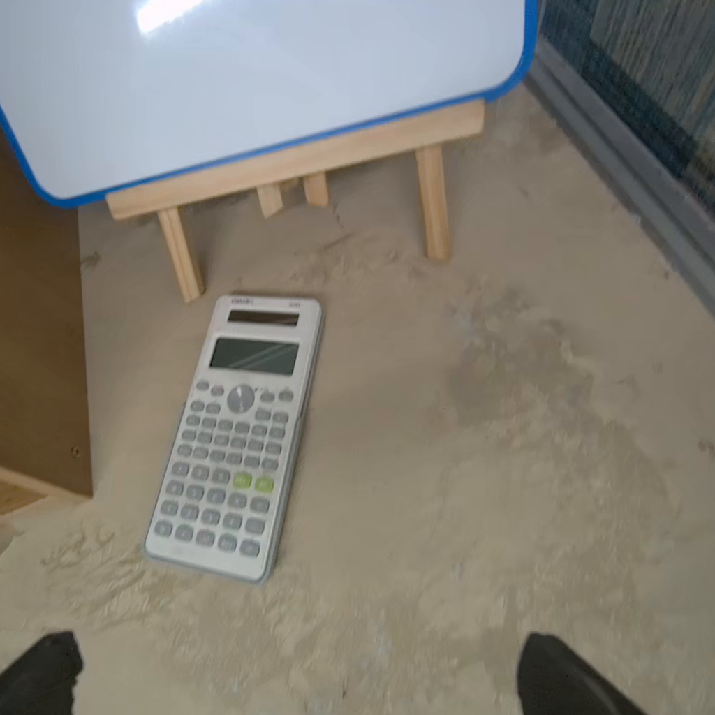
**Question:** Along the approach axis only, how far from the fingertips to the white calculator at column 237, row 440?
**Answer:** 7.5 inches

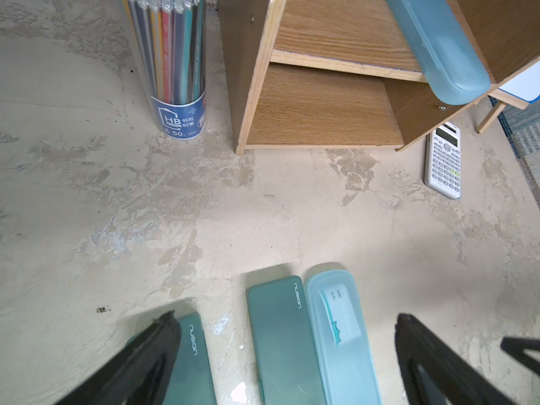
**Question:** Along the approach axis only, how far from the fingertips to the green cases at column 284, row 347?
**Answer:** 3.7 inches

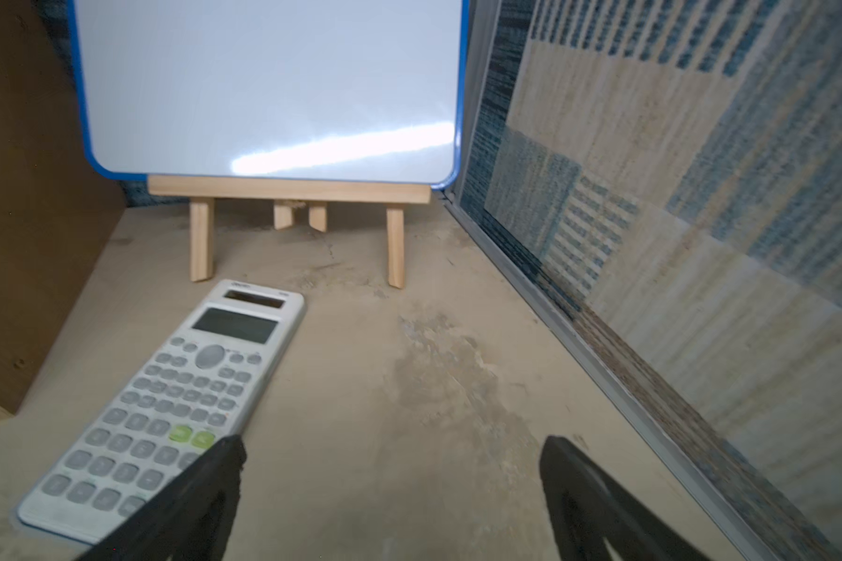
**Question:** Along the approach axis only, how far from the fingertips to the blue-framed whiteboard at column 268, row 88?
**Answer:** 8.6 inches

